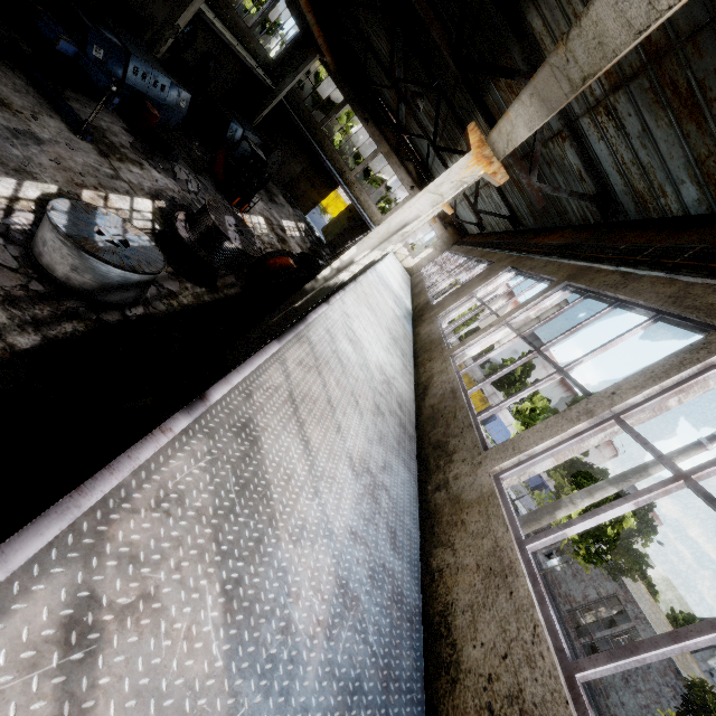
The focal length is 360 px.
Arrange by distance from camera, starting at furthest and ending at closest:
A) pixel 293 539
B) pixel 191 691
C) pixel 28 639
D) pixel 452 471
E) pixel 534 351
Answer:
1. pixel 534 351
2. pixel 452 471
3. pixel 293 539
4. pixel 191 691
5. pixel 28 639

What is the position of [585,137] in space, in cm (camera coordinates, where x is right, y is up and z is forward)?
(455, 441, 715)

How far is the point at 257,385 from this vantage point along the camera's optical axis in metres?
2.89

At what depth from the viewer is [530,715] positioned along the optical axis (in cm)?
199

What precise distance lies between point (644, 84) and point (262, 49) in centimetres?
2679

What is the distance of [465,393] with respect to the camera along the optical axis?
19.4 feet

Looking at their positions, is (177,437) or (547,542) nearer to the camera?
(177,437)

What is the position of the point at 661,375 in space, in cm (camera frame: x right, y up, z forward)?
(291, -17, 343)

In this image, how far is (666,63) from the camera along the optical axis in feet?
15.3

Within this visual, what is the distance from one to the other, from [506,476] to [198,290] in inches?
382

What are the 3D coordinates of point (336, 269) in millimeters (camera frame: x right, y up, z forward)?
(-478, 1949, 7844)

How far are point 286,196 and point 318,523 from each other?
29.4 metres

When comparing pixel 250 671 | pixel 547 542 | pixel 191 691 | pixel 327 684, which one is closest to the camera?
pixel 191 691

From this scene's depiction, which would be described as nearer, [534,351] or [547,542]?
[547,542]

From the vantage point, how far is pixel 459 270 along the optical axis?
1645 cm

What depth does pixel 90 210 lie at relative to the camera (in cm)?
724

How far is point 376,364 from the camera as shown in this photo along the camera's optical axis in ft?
20.1

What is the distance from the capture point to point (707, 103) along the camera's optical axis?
14.8 feet

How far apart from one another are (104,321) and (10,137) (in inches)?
194

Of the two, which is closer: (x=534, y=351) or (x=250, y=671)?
(x=250, y=671)

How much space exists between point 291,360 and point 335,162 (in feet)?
92.7

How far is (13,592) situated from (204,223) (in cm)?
1028

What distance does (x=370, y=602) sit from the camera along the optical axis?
2.52 meters
